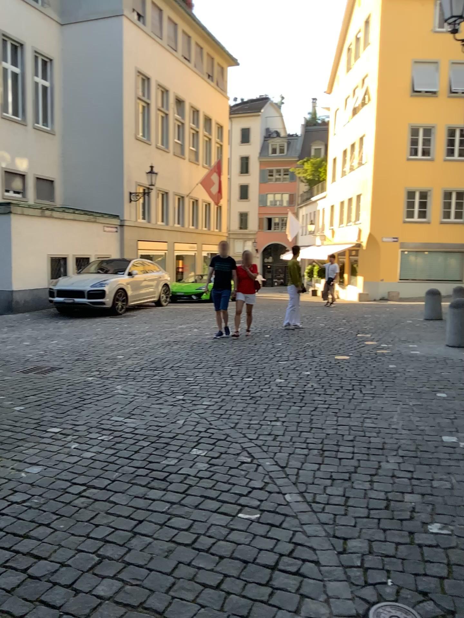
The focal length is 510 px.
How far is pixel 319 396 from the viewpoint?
4793 mm

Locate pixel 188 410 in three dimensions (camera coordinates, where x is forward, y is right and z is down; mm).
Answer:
(4414, -366, 932)

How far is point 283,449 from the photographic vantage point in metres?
3.52

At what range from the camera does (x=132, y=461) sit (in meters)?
3.25

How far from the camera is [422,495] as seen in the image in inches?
110

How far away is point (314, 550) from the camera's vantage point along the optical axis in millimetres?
2291

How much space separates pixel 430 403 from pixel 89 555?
3.26 m

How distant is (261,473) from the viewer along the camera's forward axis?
3.12 metres

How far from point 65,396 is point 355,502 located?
304 cm

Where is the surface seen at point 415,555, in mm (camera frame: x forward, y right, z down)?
(2234, 805, 1104)

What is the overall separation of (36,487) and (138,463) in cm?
62

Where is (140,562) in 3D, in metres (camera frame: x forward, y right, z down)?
(2.14, -0.38, 1.09)

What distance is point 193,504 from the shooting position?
8.80 ft

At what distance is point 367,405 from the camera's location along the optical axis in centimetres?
445

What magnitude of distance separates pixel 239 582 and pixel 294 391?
2.99m

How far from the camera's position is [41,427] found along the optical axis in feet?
12.7
